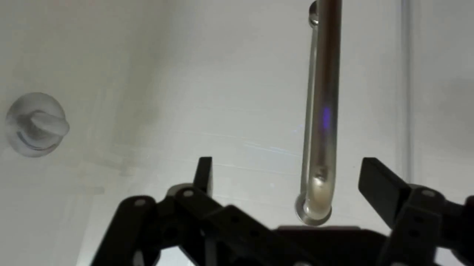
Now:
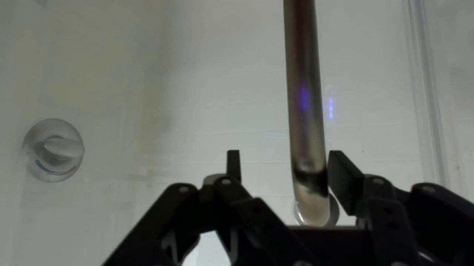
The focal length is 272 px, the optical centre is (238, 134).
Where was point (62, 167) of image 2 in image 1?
[42, 143]
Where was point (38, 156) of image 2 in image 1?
[20, 128]
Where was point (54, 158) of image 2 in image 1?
[36, 133]
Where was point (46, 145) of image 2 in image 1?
[32, 119]
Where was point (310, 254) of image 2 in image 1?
on the gripper
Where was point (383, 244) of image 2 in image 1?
on the gripper
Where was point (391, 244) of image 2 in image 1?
on the gripper
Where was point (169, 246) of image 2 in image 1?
on the gripper
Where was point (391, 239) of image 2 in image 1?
on the gripper
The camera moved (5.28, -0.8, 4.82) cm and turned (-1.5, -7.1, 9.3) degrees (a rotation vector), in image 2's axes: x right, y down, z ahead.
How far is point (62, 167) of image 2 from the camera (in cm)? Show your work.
Match in image 1: (42, 143)
Lens distortion: small
Corrected for the turn = (42, 143) rotated by (1.5, 7.1, -9.3) degrees = (92, 162)
Disparity in x = 92 - 62 = 30 px
Pixels from centre = 92 - 238 = -146 px
Depth = (focal length * move right - pixels from centre * move ahead) / disparity = (272 * 5.28 - (-146) * 4.82) / 30 = (1436.16 - (-703.72)) / 30 = 2139.88 / 30 = 71.3 cm
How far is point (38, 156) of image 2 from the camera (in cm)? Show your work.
Match in image 1: (20, 128)
Lens distortion: small
Corrected for the turn = (20, 128) rotated by (1.5, 7.1, -9.3) degrees = (72, 151)
Disparity in x = 72 - 38 = 34 px
Pixels from centre = 72 - 238 = -166 px
Depth = (focal length * move right - pixels from centre * move ahead) / disparity = (272 * 5.28 - (-166) * 4.82) / 34 = (1436.16 - (-800.12)) / 34 = 2236.28 / 34 = 65.8 cm
